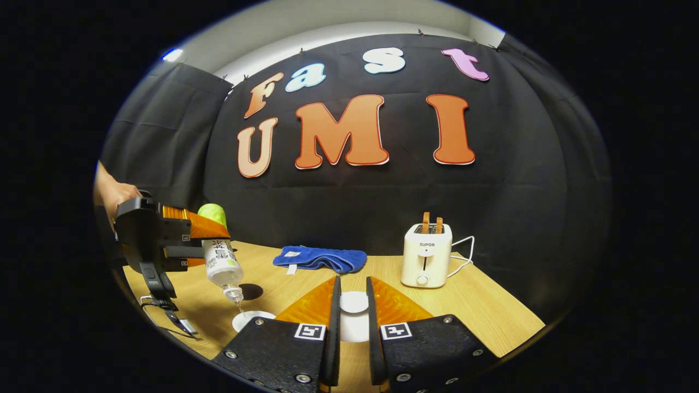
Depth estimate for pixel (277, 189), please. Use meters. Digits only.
0.689
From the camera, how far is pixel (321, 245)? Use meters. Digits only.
0.670
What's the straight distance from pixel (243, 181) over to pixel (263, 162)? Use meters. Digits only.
0.163
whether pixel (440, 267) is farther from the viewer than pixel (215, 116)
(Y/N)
N
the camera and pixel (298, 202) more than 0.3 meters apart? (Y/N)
Y
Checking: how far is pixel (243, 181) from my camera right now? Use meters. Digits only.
0.740
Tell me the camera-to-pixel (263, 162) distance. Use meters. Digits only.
0.702
